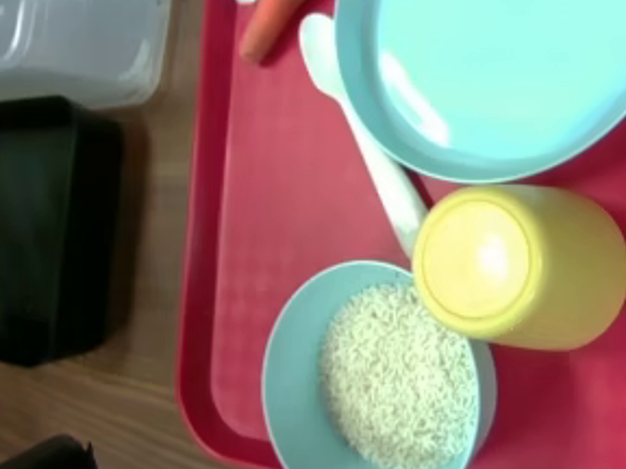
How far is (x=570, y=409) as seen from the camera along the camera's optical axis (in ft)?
1.010

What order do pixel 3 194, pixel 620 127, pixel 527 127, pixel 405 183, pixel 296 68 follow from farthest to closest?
pixel 3 194
pixel 296 68
pixel 405 183
pixel 527 127
pixel 620 127

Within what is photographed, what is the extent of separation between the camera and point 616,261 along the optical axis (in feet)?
0.924

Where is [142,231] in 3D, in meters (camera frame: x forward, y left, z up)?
(0.506, 0.114, 0.003)

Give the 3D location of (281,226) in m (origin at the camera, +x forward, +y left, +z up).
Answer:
(0.425, 0.017, 0.005)

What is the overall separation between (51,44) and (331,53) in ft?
0.560

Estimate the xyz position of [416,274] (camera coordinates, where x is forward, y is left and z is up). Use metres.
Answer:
(0.268, -0.040, -0.015)

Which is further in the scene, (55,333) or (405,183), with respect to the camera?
(55,333)

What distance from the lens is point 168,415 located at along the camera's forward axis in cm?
47.5

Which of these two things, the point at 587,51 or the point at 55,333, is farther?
the point at 55,333

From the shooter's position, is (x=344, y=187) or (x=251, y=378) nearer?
(x=344, y=187)

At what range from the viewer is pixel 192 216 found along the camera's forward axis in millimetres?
452

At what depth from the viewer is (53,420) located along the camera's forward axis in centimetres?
55.0

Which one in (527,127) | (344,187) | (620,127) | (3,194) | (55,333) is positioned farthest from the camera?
(3,194)

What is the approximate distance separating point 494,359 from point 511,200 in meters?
0.114

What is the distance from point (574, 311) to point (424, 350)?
0.096m

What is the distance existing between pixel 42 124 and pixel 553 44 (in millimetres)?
408

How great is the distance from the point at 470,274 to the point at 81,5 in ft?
1.068

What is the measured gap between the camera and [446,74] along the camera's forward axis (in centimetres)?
35.8

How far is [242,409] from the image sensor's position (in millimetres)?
432

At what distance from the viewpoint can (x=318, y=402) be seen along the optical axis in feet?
1.218

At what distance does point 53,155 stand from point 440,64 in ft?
1.100

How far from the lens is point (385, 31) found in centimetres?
38.2
